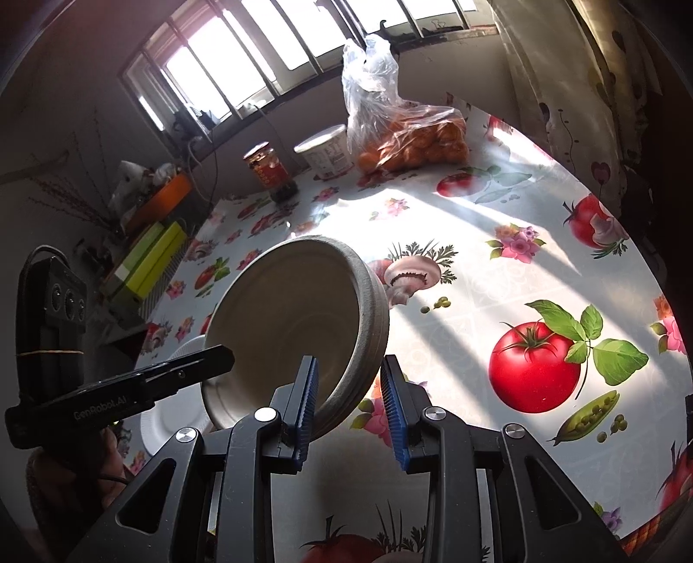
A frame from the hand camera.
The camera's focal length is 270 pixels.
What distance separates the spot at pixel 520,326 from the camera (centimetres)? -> I'd estimate 16.4 centimetres.
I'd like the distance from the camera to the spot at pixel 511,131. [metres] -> 0.288 metres, roughly.
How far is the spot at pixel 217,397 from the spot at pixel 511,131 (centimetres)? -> About 47.6 centimetres.
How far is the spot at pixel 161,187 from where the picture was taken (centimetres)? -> Close to 65.7 centimetres.
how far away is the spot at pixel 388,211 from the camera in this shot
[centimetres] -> The depth is 33.7 centimetres.
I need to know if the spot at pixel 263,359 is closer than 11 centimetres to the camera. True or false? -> False.
